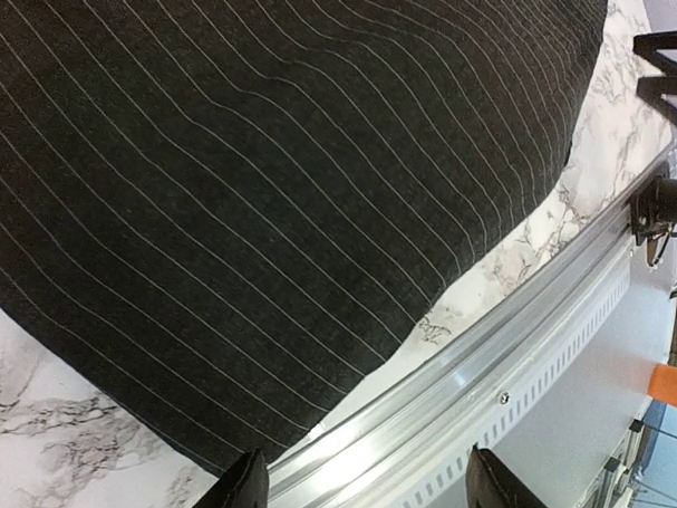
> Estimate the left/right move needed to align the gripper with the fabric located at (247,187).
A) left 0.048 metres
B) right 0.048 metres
A
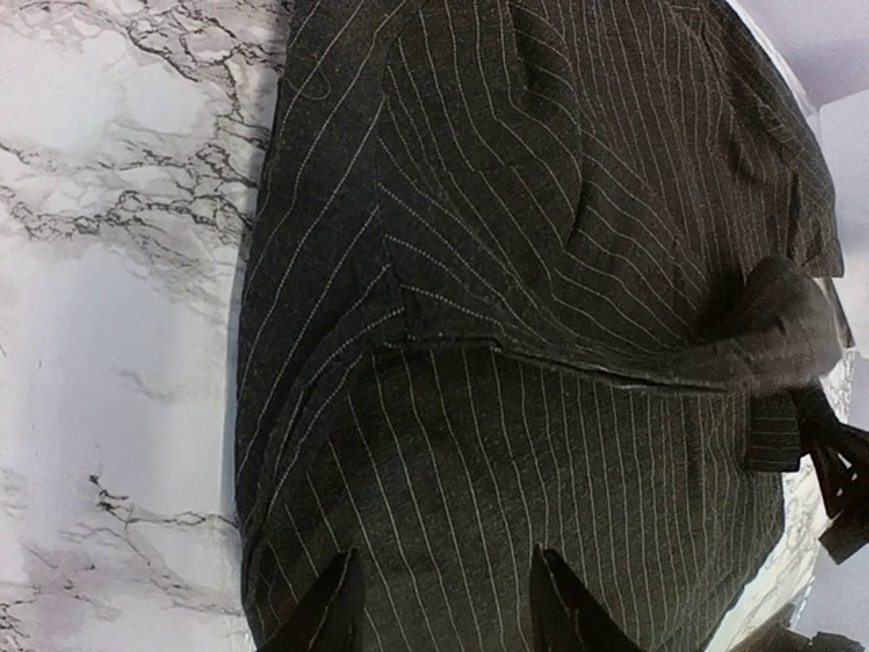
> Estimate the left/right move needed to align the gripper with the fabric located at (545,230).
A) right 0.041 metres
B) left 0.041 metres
A
